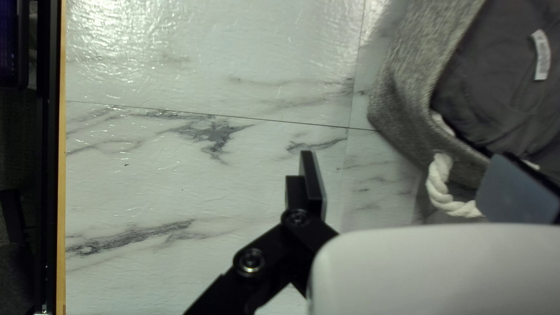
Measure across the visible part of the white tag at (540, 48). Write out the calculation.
Physical size ≈ 5.6 cm
Edges: (539, 29), (543, 79)
Size in pixels = √((543 − 539)² + (79 − 29)²) = 50 px
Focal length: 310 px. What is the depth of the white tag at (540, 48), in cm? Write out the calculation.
Depth = focal length × physical size / size in pixels = 310 × 5.6 / 50 = 34.7 cm
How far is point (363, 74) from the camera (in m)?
0.349
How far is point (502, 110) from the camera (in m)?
0.316
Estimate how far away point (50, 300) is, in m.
0.344
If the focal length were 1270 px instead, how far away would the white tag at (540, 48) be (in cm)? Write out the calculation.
Depth = focal length × physical size / size in pixels = 1270 × 5.6 / 50 = 142.2 cm
